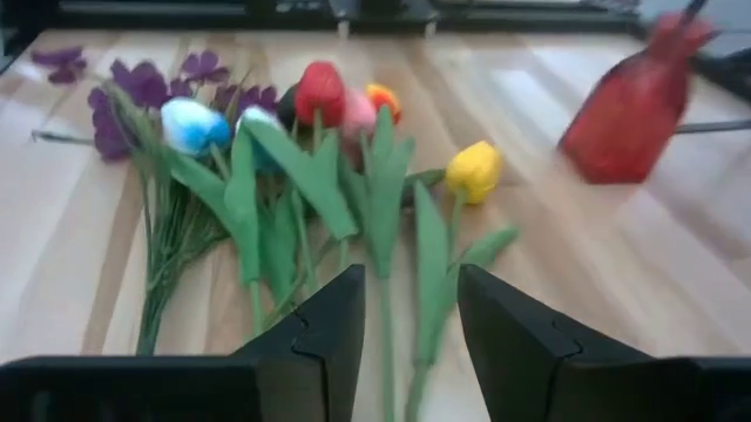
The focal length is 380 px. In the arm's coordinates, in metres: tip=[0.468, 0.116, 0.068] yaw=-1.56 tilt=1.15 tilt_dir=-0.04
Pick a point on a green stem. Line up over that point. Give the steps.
Green stem: at (387, 328)
Where the gripper would land: (381, 387)
Error right in the picture ≈ 0.003 m
Error up in the picture ≈ 0.028 m
Picture right, in the arm's axes = (cos(yaw), sin(yaw)) = (cos(-1.56), sin(-1.56)) = (0.011, -1.000)
Picture up, in the arm's axes = (-sin(yaw), cos(yaw)) = (1.000, 0.011)
Move = error right × picture right + error up × picture up = 0.003 × (0.011, -1.000) + 0.028 × (1.000, 0.011) = (0.028, -0.003) m
Target = tip + move = (0.468, 0.116) + (0.028, -0.003) = (0.496, 0.113) m
Length of the move = √(0.028² + (-0.003)²) = 0.028 m
Lined up to begin with (within 0.02 m)? 0.028 ≥ 0.02, so no
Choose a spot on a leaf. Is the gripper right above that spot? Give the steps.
Leaf: at (431, 226)
Where the gripper would land: (381, 387)
Error right in the picture ≈ 0.028 m
Error up in the picture ≈ 0.086 m
Picture right, in the arm's axes = (cos(yaw), sin(yaw)) = (cos(-1.56), sin(-1.56)) = (0.011, -1.000)
Picture up, in the arm's axes = (-sin(yaw), cos(yaw)) = (1.000, 0.011)
Move = error right × picture right + error up × picture up = 0.028 × (0.011, -1.000) + 0.086 × (1.000, 0.011) = (0.086, -0.027) m
Target = tip + move = (0.468, 0.116) + (0.086, -0.027) = (0.554, 0.089) m
Length of the move = √(0.086² + (-0.027)²) = 0.090 m
Lined up (within 0.02 m)? 0.090 ≥ 0.02, so no
